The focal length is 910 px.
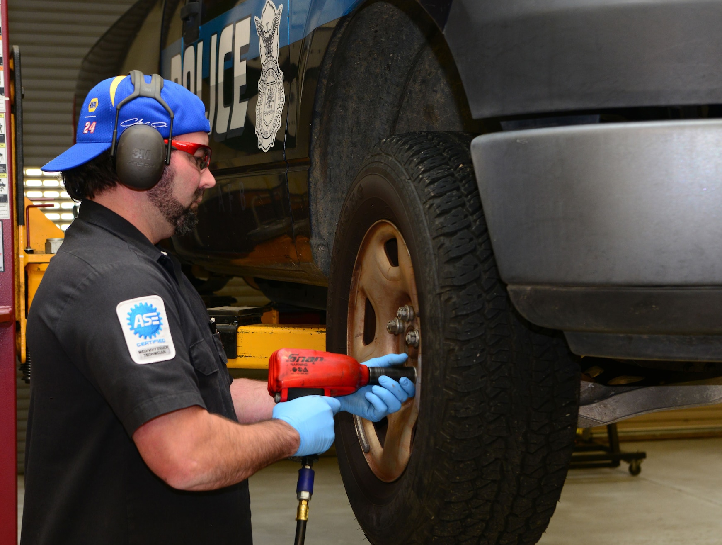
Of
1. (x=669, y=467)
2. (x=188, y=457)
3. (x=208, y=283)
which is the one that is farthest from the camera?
(x=669, y=467)

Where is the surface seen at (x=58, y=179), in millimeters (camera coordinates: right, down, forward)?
(-2038, -627, 6126)

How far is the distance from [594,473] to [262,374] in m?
2.30

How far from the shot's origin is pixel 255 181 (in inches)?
105

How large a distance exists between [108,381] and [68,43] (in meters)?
5.60

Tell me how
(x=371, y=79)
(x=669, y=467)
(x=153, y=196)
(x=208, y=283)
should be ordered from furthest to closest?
(x=669, y=467) > (x=208, y=283) > (x=371, y=79) > (x=153, y=196)

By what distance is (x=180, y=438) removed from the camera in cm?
138

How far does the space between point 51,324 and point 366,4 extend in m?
1.05

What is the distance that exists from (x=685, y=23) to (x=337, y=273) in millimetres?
1066

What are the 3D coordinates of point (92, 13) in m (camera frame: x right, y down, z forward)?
(-1.91, -1.83, 6.45)

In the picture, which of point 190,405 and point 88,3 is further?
point 88,3

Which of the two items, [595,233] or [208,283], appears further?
[208,283]

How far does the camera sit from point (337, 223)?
230 cm

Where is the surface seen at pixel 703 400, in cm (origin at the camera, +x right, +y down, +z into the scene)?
(83, 31, 218)

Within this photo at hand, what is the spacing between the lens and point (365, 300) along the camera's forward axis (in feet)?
7.07

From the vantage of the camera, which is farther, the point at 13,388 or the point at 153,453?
the point at 13,388

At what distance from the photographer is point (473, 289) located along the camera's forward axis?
1.71 meters

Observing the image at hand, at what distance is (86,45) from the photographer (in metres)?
6.44

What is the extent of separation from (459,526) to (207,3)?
191cm

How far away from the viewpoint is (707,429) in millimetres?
7111

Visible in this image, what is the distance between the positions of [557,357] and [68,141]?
5.49 metres

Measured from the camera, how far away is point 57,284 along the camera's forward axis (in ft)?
4.83

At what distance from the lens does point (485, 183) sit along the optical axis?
1.57m
